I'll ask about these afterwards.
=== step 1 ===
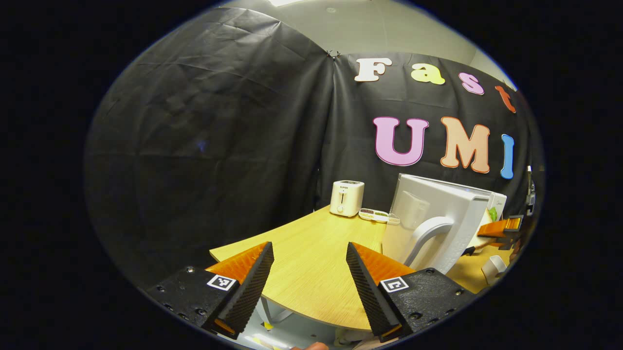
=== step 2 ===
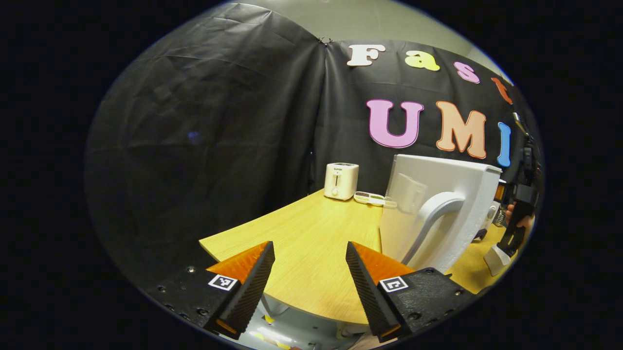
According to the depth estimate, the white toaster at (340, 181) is 60.3 cm from the camera.
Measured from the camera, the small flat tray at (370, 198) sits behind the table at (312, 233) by 30.4 cm.
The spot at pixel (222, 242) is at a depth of 23.7 cm.
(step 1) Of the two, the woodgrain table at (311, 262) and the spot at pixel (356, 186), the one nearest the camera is the woodgrain table at (311, 262).
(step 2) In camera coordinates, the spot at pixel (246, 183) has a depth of 51.8 cm.
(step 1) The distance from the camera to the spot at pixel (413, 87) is 59.9 cm.
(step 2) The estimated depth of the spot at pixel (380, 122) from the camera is 71.2 cm.
